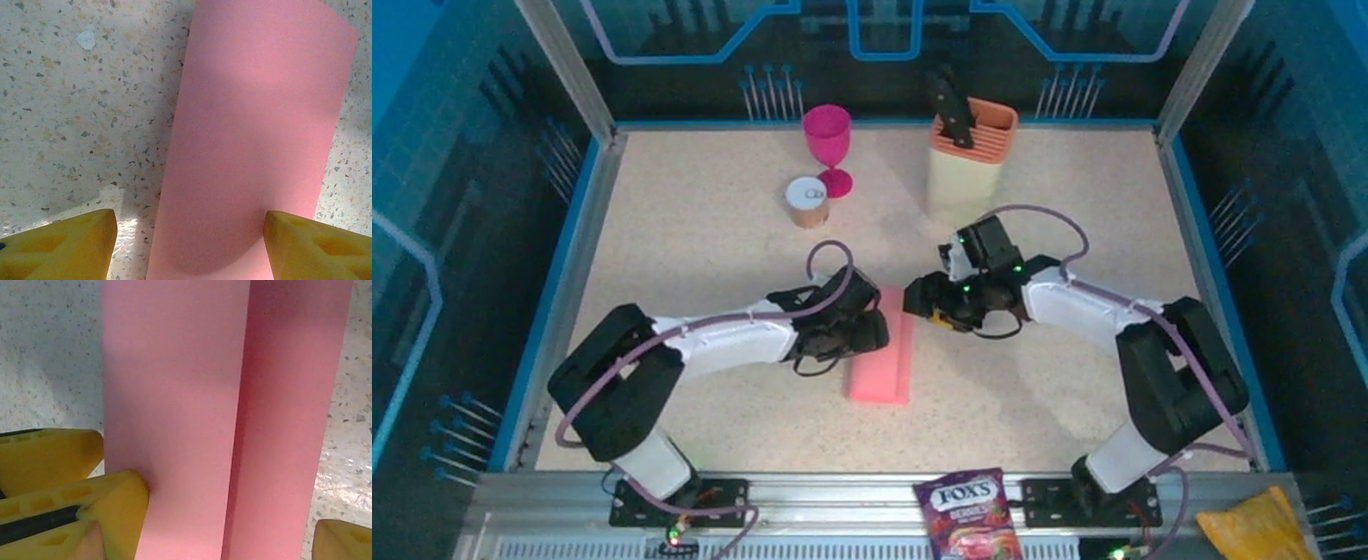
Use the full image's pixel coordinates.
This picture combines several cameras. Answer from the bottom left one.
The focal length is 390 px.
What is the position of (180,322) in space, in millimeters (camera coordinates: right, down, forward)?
(-2, -34, 132)

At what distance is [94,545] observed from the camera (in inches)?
3.63

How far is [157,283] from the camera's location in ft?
0.44

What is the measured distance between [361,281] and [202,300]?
0.168 feet

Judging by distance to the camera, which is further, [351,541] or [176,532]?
[176,532]

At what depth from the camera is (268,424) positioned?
15.3cm

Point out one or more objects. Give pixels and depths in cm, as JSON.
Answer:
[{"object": "paper", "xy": [180, 404], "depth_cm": 14.3}]

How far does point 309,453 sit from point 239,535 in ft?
0.19

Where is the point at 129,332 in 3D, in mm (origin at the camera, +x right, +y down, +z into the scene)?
(-22, -34, 150)

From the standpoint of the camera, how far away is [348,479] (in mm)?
139

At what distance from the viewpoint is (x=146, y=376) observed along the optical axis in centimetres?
15.0

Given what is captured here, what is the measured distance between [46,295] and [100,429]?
0.318 ft

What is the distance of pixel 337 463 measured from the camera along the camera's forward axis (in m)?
0.14

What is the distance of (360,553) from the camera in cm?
7.2

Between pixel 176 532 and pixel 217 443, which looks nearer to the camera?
pixel 217 443

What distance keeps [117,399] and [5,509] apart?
6.0 centimetres

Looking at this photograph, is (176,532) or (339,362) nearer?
(339,362)

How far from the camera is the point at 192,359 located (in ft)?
0.44
